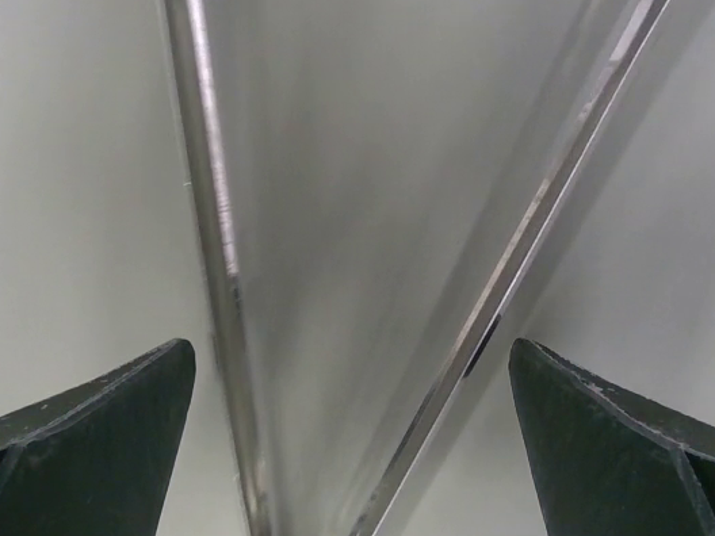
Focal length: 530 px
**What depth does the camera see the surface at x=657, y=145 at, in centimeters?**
13.8 centimeters

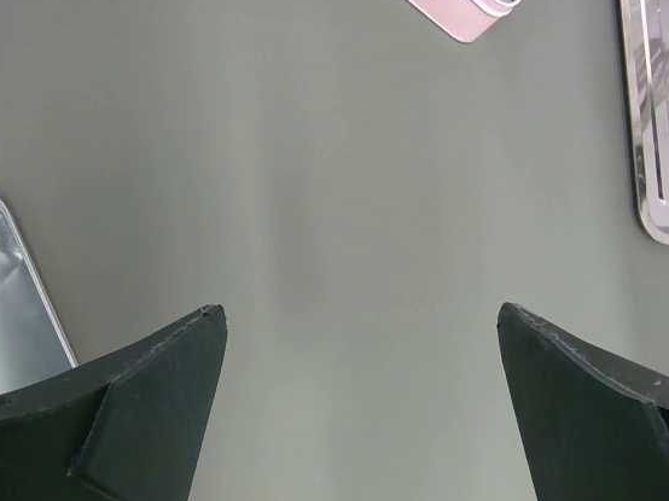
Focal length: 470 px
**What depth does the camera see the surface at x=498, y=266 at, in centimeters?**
38.9 centimeters

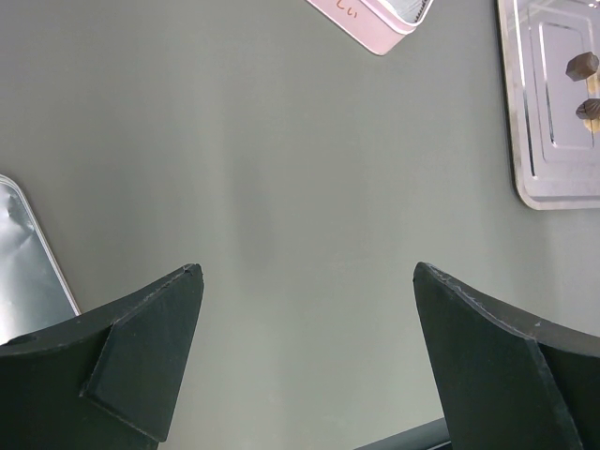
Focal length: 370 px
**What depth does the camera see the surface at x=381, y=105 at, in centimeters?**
39.4 centimeters

